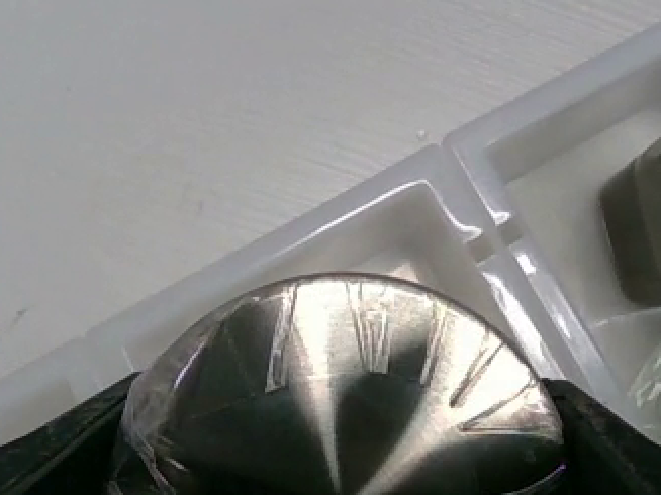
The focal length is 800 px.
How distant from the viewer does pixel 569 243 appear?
307 millimetres

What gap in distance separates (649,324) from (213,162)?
18.4 cm

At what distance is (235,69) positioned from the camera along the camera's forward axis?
1.086ft

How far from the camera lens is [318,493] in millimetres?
102

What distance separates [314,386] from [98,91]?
25.8 cm

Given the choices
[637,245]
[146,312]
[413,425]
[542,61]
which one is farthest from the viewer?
[542,61]

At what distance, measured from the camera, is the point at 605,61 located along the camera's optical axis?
24.0 cm

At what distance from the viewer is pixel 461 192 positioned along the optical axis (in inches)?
9.32

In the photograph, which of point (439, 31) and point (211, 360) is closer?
point (211, 360)

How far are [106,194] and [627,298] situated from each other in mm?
210

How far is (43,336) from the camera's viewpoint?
0.32 meters

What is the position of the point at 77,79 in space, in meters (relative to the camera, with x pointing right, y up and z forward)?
(-0.103, 0.068, 0.335)

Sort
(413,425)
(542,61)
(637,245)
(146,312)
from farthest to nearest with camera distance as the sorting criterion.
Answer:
1. (542,61)
2. (637,245)
3. (146,312)
4. (413,425)

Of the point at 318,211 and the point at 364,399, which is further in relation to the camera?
the point at 318,211

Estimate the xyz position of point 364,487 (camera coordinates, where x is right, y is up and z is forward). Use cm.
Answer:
(0.5, -3.2, 10.2)

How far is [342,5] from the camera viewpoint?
33.2 centimetres

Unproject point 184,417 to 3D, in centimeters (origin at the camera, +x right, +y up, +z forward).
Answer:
(-2.0, -2.3, 10.8)

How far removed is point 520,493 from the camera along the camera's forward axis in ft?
0.34

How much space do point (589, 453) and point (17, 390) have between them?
0.18m

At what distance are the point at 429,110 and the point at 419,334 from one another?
22.5cm

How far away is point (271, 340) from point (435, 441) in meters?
0.03

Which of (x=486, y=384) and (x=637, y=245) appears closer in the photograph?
(x=486, y=384)

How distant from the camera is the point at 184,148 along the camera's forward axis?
327mm
